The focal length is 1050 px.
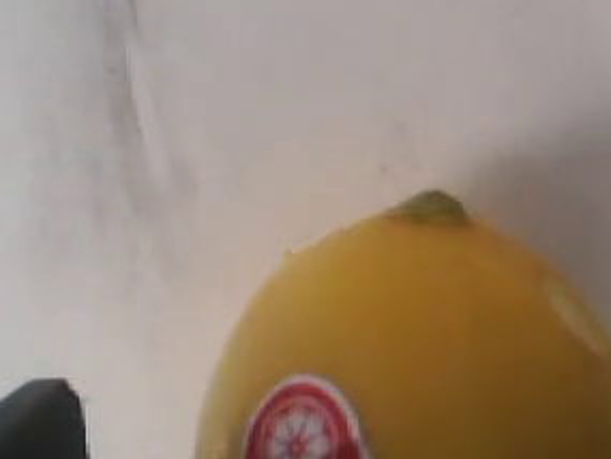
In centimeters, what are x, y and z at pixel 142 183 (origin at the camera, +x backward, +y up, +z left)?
(-15.6, 0.7, 2.3)

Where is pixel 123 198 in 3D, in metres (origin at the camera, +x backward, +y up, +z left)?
(-0.157, 0.005, 0.026)

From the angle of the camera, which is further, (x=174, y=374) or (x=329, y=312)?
(x=174, y=374)

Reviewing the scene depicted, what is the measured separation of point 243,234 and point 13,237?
0.03 m

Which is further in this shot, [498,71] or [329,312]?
[498,71]

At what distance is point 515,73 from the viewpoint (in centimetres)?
15.1

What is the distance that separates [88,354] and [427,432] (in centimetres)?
7.0

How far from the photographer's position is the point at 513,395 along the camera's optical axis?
110mm

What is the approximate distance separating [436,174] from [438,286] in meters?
0.04

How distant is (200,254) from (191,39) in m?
0.03

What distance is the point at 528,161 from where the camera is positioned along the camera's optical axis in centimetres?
15.4

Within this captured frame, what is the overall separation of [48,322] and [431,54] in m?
0.07

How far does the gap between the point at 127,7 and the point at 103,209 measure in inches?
1.15

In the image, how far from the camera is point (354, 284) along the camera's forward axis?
119 mm

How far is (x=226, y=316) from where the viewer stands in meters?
0.16

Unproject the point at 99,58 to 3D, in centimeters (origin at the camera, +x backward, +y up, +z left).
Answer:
(-15.2, 2.4, 2.9)

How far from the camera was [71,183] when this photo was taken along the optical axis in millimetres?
156

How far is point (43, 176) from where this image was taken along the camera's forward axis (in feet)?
0.51

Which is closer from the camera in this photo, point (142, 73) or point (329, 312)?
point (329, 312)

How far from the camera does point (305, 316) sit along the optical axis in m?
0.12

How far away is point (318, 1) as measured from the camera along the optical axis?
0.15m
